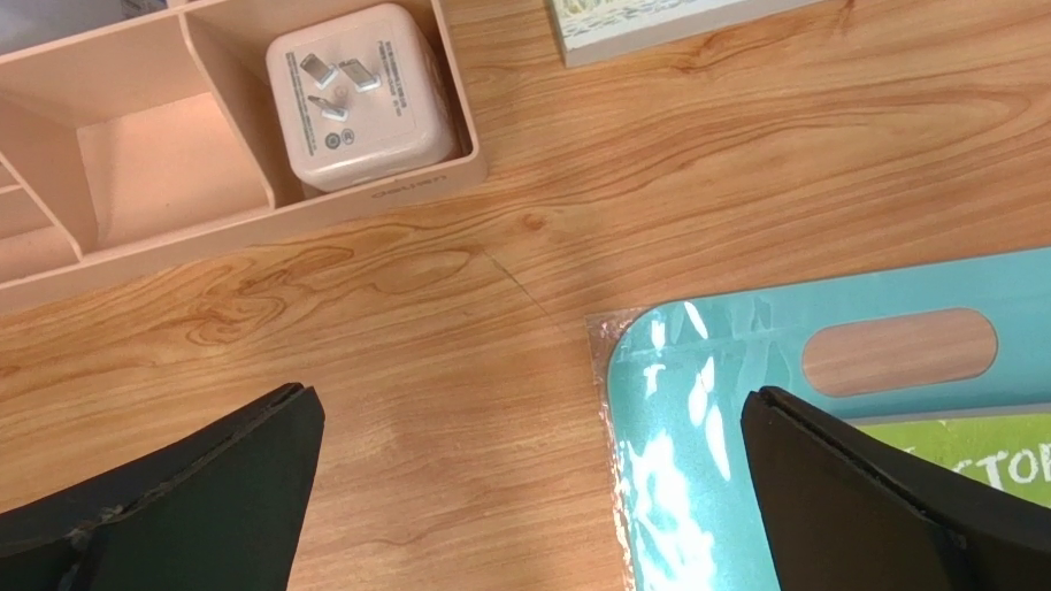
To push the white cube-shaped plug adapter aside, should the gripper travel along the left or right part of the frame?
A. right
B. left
B
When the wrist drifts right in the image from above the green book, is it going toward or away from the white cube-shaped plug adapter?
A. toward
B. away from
B
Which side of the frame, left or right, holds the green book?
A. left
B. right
B
